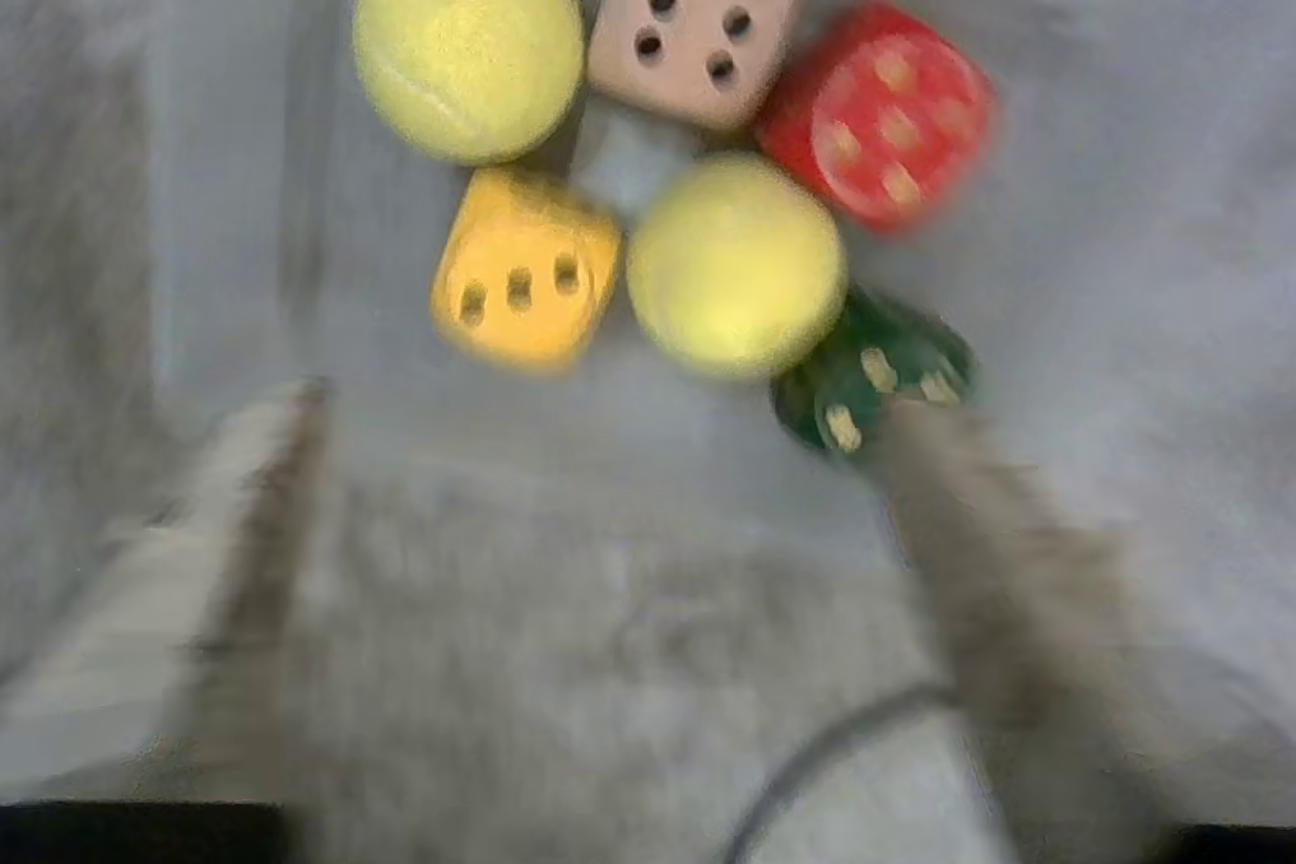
The real-world width of the yellow die at (532, 252) is close to 5.2 cm.
The camera sees the red die at (877, 112) at a depth of 22.2 cm.
